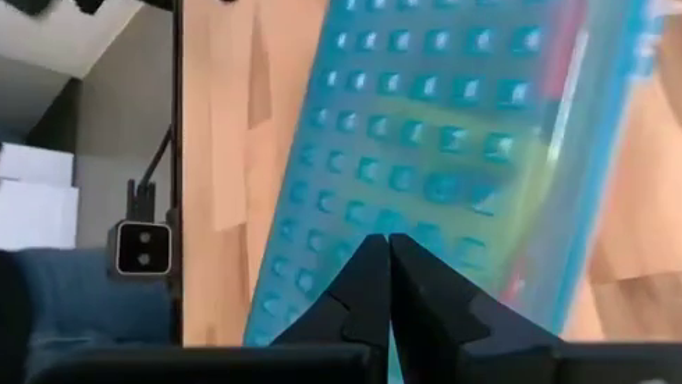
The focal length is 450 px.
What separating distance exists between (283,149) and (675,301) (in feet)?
0.785

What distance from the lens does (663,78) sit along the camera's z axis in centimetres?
16.5

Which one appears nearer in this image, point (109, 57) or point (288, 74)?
point (288, 74)

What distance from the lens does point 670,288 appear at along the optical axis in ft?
0.509

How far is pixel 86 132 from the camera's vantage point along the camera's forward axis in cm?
336.4

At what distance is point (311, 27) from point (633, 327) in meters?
0.261

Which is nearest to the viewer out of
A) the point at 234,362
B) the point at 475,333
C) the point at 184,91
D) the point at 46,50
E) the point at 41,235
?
the point at 234,362

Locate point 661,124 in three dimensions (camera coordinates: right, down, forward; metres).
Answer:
(0.119, -0.025, 0.163)

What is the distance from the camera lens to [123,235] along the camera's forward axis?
0.370 m

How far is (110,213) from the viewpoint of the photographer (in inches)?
111.48

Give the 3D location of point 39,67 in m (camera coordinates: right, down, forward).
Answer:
(-2.239, -0.926, 3.316)

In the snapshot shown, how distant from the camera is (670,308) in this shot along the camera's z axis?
0.154m

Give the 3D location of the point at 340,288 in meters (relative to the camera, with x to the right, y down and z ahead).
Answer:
(0.000, 0.016, 0.075)

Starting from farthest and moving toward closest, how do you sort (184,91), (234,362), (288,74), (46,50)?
(46,50) > (184,91) > (288,74) > (234,362)

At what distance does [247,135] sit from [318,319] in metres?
0.306

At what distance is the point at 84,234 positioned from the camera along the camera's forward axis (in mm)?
3113

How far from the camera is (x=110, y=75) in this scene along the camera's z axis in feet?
10.480

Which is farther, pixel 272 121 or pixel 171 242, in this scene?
pixel 171 242

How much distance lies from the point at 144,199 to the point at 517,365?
1.341 feet

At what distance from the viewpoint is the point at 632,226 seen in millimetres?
166

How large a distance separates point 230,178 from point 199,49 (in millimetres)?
154

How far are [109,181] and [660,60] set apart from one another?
10.488 ft

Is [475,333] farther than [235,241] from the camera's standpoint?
No
